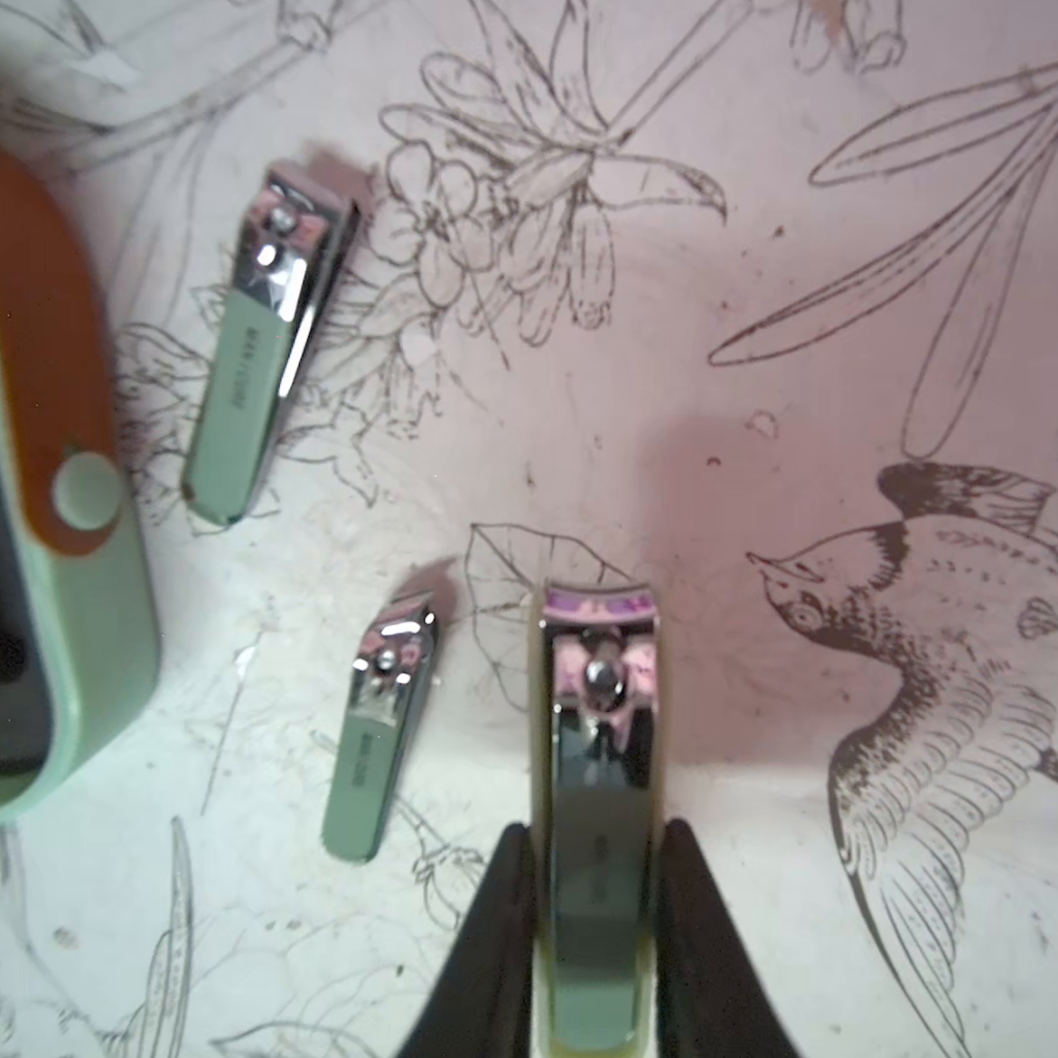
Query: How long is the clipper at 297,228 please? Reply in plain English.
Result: About 57 millimetres, I think.
